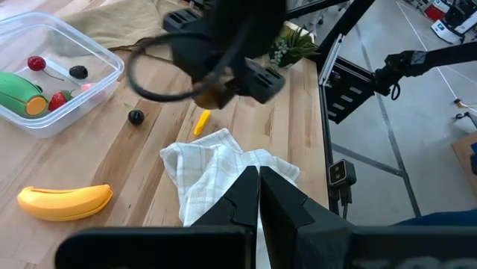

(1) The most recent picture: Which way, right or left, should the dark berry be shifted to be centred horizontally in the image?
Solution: Right
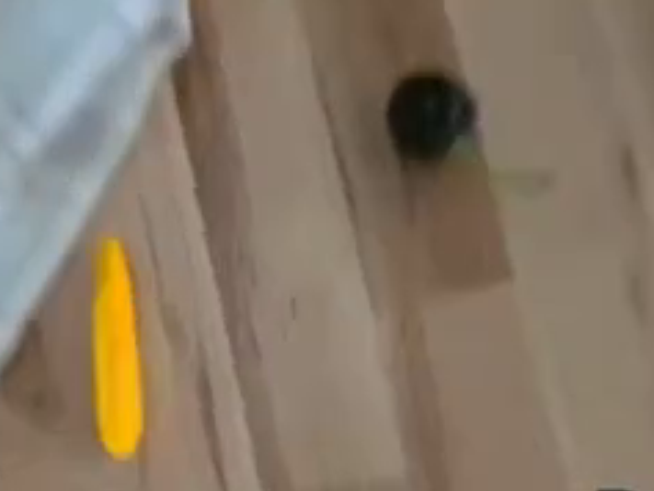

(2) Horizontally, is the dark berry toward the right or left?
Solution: Right
